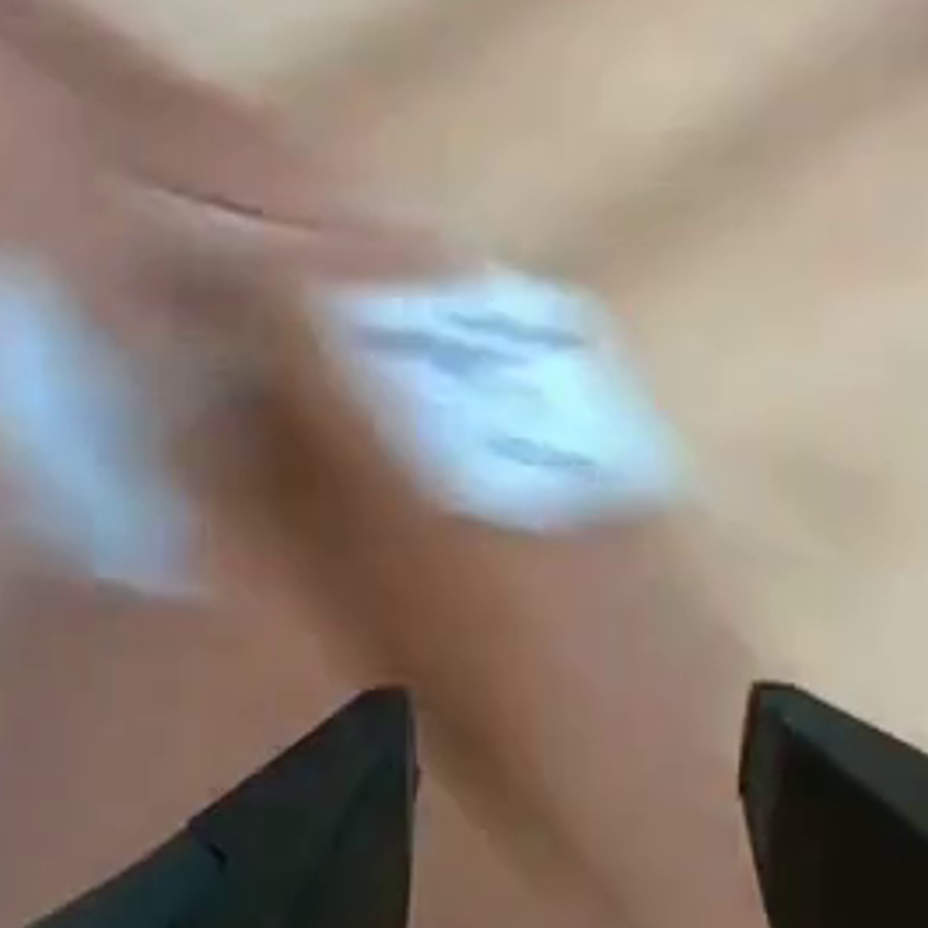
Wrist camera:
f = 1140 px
How wide does the hand have to open to take the small white tag @ (513, 407), in cm? Answer in JSON. Answer: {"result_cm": 3.8}
I'd like the distance from the camera to the small white tag @ (513, 407). Report lengths in cm. Answer in JSON. Answer: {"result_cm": 18.1}
